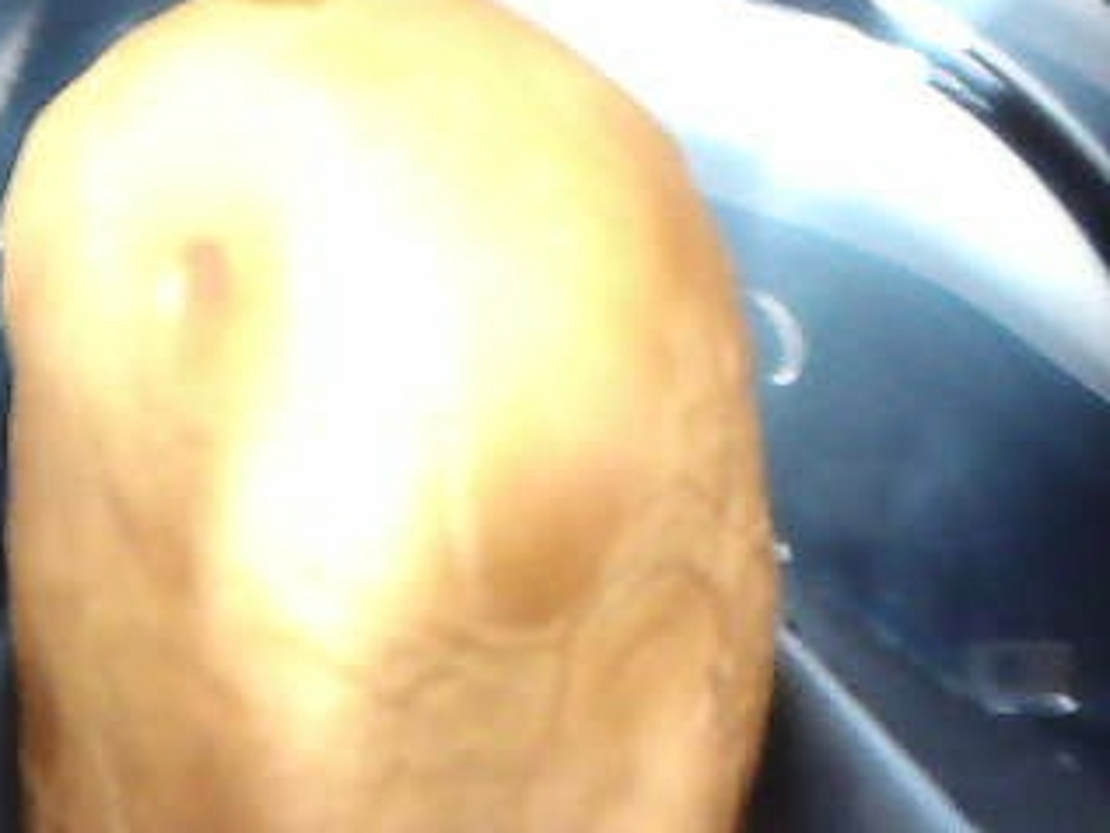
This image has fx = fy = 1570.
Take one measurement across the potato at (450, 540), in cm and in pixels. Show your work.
Actual size ~ 4.6 cm
Opposite edges: (8, 553), (771, 532)
Size in the image = sqrt((771 - 8)**2 + (553 - 532)**2) = 763 px
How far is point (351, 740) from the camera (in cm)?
7.9
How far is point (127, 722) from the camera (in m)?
0.09
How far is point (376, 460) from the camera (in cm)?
7.9
